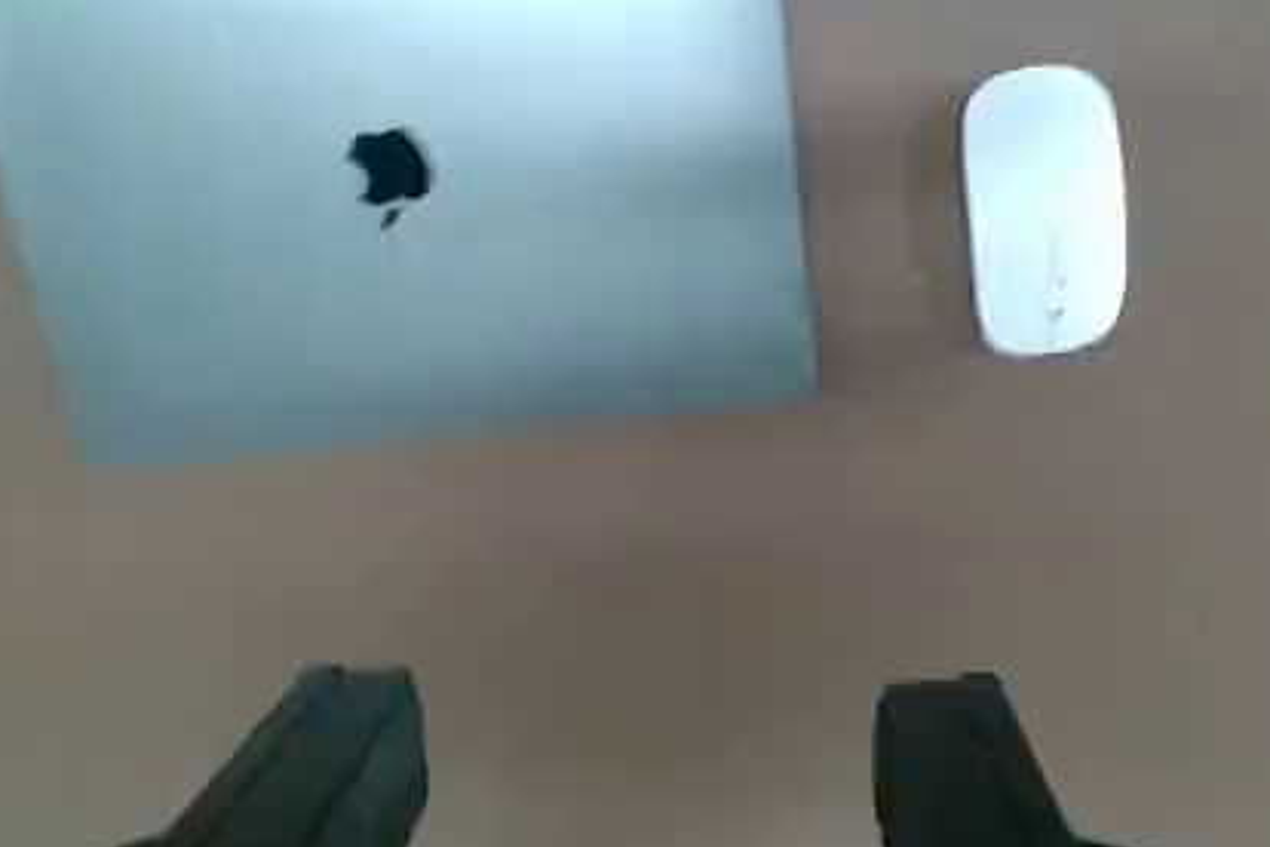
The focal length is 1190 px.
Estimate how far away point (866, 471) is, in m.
0.49
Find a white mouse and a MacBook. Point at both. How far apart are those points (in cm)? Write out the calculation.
White mouse: pixel (1041, 207), depth ~ 45.2 cm
MacBook: pixel (388, 44), depth ~ 43.7 cm
Gap across the image ~ 25.2 cm
Depth gap = 45.2 - 43.7 = 1.5 cm
Total distance = sqrt(gap across the image**2 + depth gap**2) = sqrt(25.2**2 + 1.5**2) = 25.2 cm
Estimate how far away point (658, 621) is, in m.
0.51
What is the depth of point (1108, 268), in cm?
46.1
